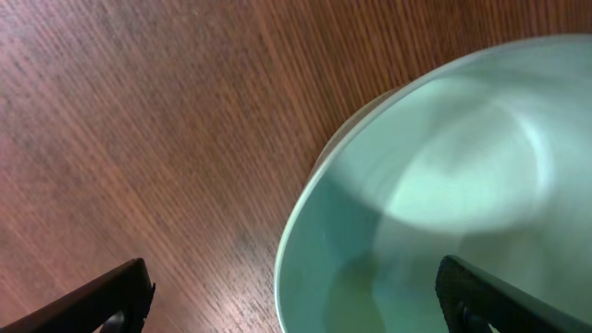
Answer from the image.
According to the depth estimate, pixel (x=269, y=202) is 12.2 cm from the camera.
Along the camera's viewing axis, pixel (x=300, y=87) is 10.6 cm out.
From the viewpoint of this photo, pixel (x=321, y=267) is 11.3 cm away.
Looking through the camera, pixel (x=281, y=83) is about 10.6 cm away.
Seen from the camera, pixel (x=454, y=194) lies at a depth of 12.2 cm.
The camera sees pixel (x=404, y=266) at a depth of 13.3 cm.
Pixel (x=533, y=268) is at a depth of 12.5 cm.
